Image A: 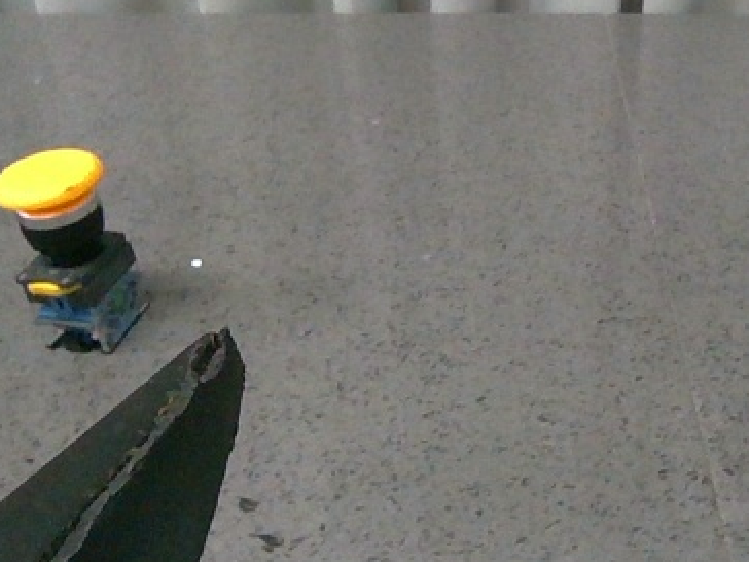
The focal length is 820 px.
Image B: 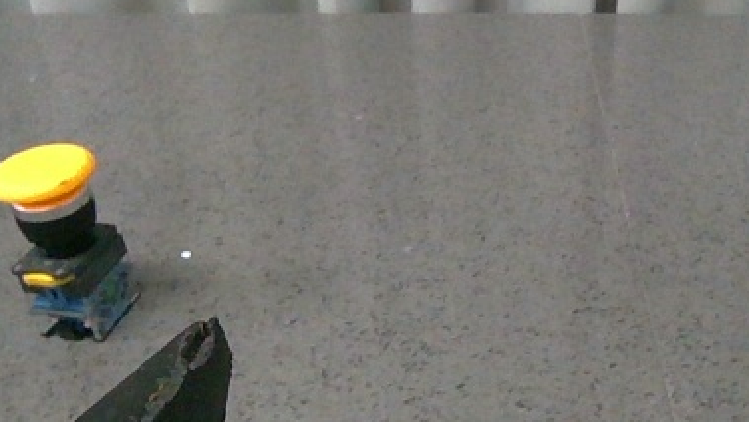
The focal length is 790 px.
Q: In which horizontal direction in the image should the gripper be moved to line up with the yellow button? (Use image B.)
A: left
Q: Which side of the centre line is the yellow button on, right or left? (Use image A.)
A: left
